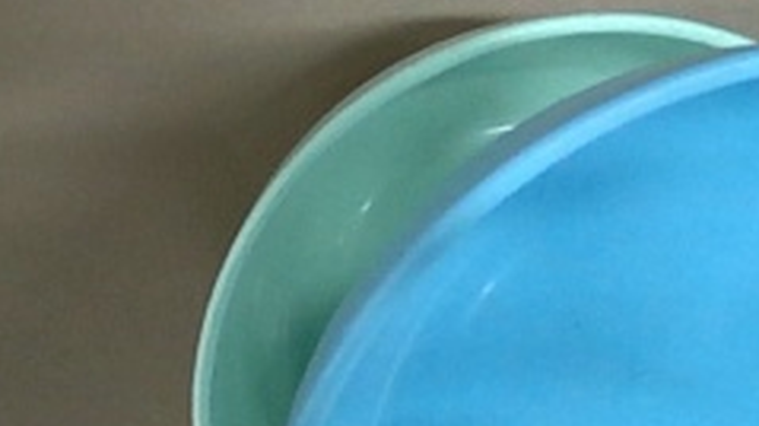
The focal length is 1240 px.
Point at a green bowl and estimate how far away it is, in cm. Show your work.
Position in the image: (382, 157)
Edges: (194, 389), (609, 14)
Span in the image = √((609 - 194)² + (389 - 14)²) = 559 px
Actual span ≈ 9.1 cm
Distance = focal length × actual span / span in the image = 1240 × 9.1 / 559 = 20.2 cm
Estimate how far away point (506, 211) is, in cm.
16.2
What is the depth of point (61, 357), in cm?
25.8
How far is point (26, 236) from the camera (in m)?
0.251
